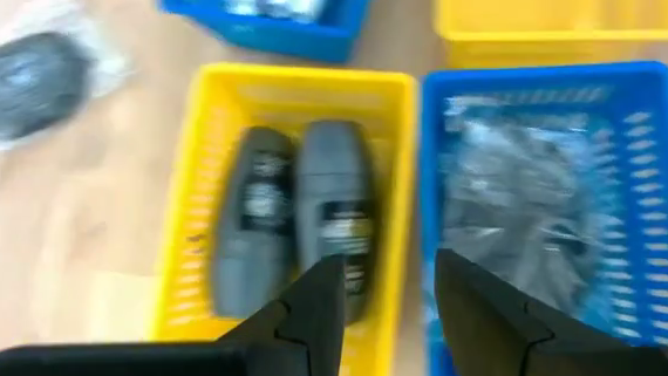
> how much further is the spot at (382, 315) than the spot at (299, 314) from the cam
Use cm. Tell me briefly.
Approximately 10.0 cm.
> the depth at the spot at (563, 189) (cm)? Tell me briefly.
Roughly 16.4 cm.
> What's the camera's distance to the spot at (414, 115) (cm)? Tell me briefly.
Estimated at 17.8 cm.
> Need depth of the spot at (374, 200) from the camera. Use cm. Tell me briefly.
Estimated at 20.0 cm.
> What distance is the spot at (417, 70) from the camera at (cm)? Tell me briefly.
Approximately 24.4 cm.
> Please determine how far apart the spot at (374, 200) and the spot at (563, 189) are. Use cm. Answer in a sentence.
The distance is about 8.9 cm.
> dist the spot at (414, 115) to the spot at (417, 70) (cm)? Answer in a sentence.
It's about 8.0 cm.
